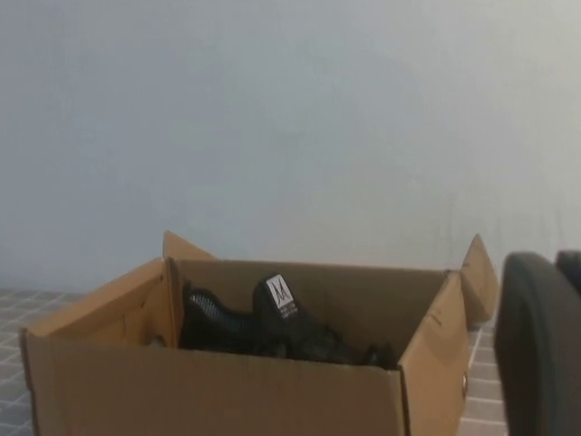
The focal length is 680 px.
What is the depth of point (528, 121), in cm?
75.0
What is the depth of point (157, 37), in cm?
90.4
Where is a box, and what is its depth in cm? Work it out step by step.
Pixel: (96, 382)
Edges: (20, 334), (466, 334)
Span in pixels = 466 - 20 = 446 px
Physical span ~ 37.8 cm
Depth = focal length * physical span / span in pixels = 680 * 37.8 / 446 = 57.6 cm
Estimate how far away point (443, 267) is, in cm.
81.4
